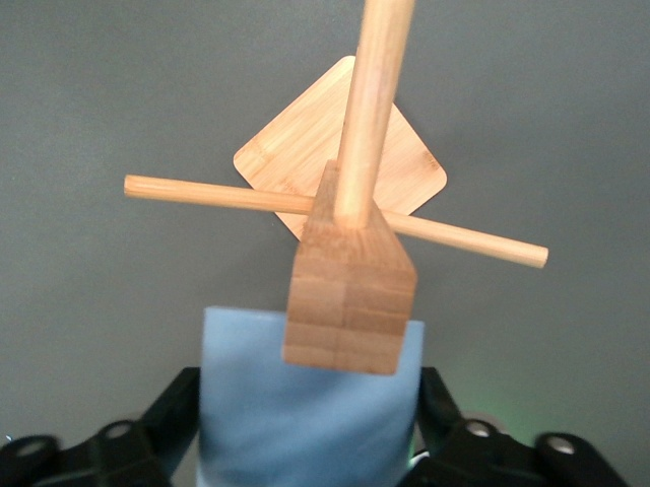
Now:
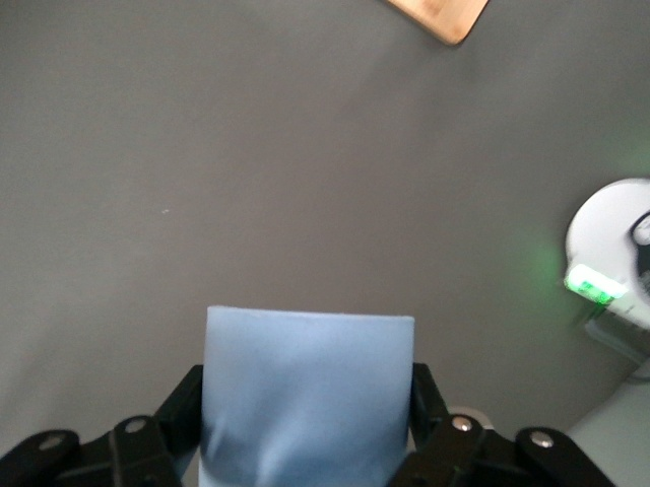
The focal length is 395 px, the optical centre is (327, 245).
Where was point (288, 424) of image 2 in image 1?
moved
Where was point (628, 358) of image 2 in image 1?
out of view
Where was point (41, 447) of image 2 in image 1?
on the gripper
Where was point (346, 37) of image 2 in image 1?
[219, 224]
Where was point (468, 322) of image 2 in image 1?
out of view
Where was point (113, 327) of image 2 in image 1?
out of view
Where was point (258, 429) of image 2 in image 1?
moved
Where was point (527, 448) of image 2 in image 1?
on the gripper
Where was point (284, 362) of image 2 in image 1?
moved
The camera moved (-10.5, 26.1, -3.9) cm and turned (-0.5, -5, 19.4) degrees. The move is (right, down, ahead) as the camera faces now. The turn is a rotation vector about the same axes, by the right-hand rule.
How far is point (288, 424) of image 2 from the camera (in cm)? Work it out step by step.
In image 1: it moved, so can't triangulate
Estimated depth ~ 11.3 cm
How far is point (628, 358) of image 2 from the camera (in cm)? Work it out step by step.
In image 1: out of view, so can't triangulate
Estimated depth ~ 59.2 cm
